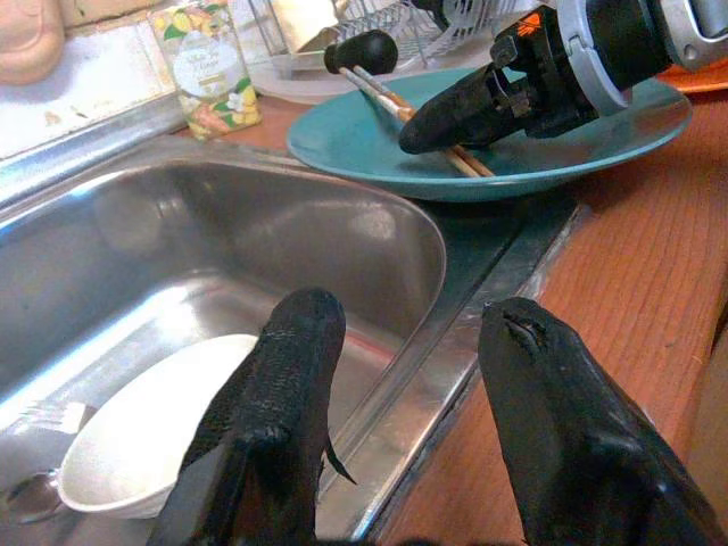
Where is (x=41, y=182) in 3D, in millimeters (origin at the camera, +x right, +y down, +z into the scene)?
(-313, -89, 437)

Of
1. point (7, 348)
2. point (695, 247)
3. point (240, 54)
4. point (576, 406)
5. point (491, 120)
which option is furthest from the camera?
point (240, 54)

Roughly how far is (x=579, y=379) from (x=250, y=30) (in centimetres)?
63.8

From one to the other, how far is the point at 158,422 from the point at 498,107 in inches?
12.92

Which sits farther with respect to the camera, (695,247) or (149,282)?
(149,282)

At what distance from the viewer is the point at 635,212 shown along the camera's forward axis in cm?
23.9

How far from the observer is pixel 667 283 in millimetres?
197

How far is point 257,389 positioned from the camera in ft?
0.217

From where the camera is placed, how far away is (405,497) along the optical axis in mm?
144

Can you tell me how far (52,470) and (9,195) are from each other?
0.252 m

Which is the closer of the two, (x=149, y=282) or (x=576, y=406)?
(x=576, y=406)

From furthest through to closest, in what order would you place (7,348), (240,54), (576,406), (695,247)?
1. (240,54)
2. (7,348)
3. (695,247)
4. (576,406)

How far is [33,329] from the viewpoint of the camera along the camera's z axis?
1.334 ft

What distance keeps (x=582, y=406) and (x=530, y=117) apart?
206mm

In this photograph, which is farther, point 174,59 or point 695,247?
point 174,59

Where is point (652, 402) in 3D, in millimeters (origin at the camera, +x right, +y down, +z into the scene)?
(97, 43, 156)

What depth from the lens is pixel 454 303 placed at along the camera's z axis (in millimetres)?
205

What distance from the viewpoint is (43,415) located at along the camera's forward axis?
15.56 inches

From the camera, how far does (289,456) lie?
6.2 centimetres

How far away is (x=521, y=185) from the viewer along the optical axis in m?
0.208

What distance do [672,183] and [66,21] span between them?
558 mm

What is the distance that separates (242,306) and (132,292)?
0.113 meters

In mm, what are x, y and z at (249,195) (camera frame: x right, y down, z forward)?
(-104, -71, 406)
